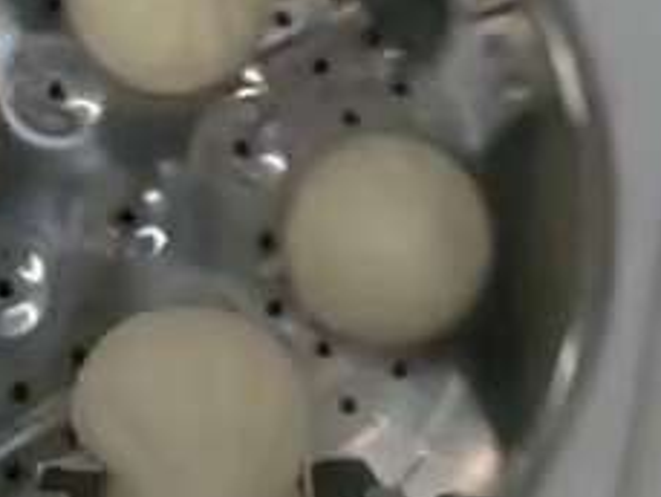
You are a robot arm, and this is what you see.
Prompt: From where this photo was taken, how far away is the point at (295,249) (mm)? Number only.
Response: 333

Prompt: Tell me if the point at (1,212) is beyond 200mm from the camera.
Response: yes

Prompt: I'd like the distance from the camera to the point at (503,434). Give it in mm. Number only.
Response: 334

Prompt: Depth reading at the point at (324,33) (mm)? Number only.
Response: 367

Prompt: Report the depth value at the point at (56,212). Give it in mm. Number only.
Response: 330

